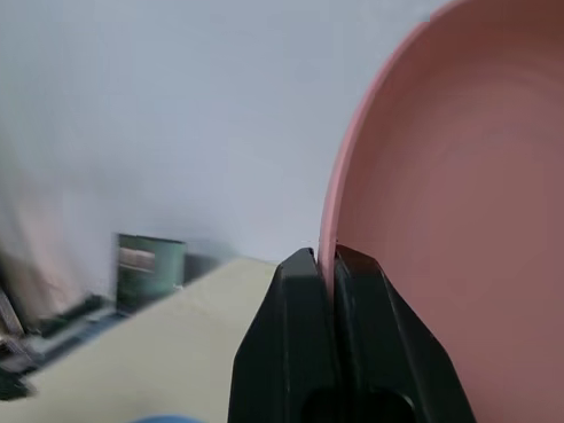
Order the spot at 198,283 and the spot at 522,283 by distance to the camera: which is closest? The spot at 522,283
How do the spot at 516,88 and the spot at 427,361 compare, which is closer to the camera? The spot at 427,361
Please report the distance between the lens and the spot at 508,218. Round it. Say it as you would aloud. Six inches
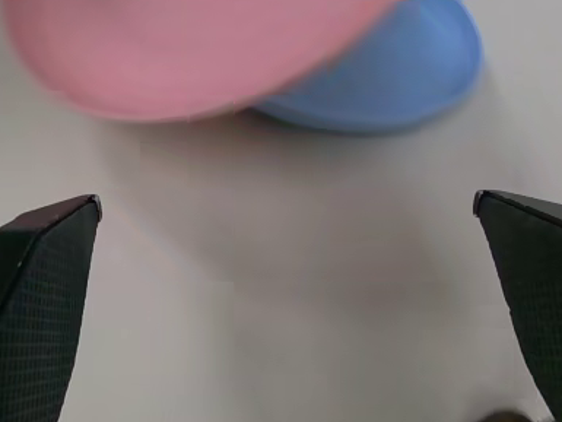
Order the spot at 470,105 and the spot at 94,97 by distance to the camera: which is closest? The spot at 94,97
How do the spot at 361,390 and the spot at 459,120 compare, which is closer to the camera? The spot at 361,390
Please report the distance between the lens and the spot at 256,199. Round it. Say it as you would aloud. Ten inches
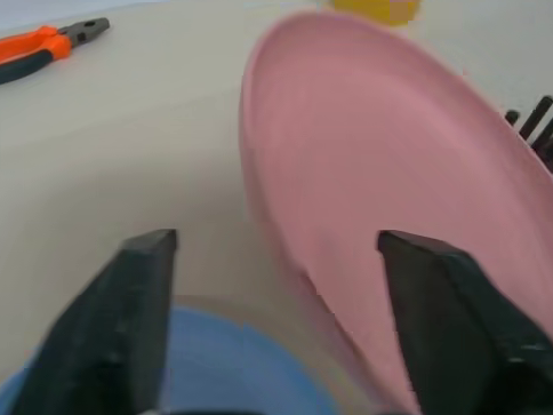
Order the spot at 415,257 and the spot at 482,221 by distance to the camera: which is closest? The spot at 415,257
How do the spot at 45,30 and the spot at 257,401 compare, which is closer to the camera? The spot at 257,401
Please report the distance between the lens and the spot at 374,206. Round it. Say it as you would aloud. Eight inches
